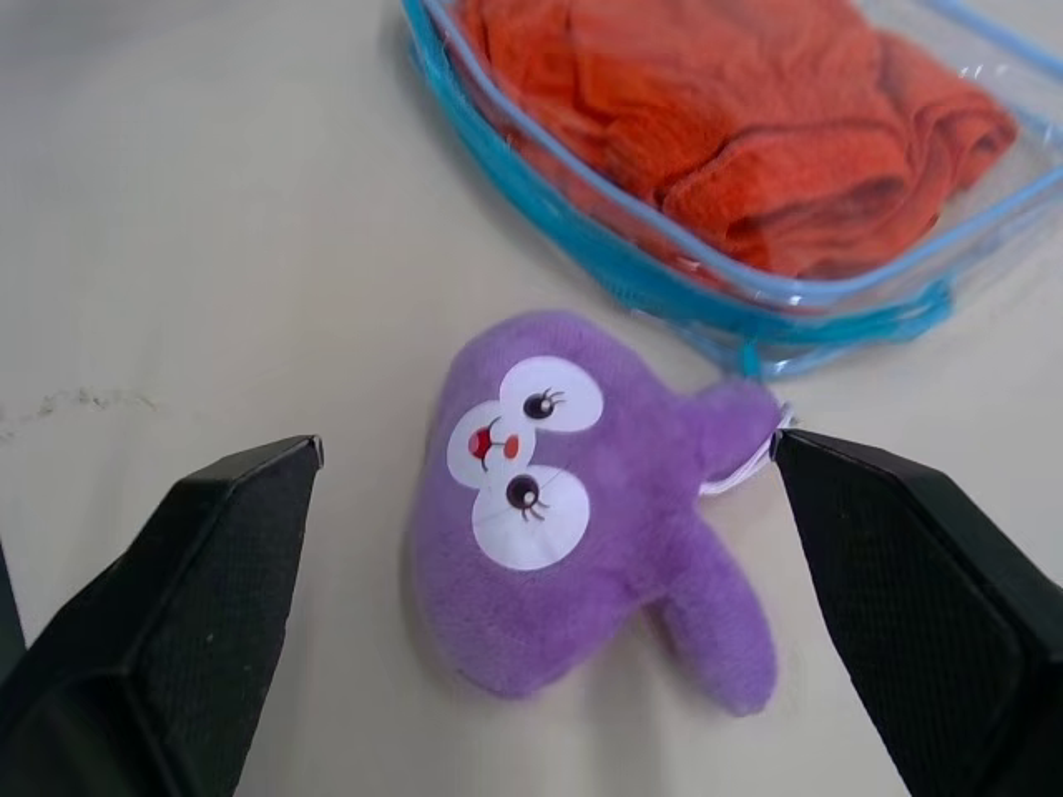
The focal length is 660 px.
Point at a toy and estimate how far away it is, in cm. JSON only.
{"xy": [558, 523], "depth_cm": 14.1}
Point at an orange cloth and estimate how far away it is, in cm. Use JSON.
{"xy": [781, 125], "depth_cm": 20.8}
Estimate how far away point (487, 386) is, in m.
0.160
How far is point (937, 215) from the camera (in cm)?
21.7
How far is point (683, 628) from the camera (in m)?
0.145
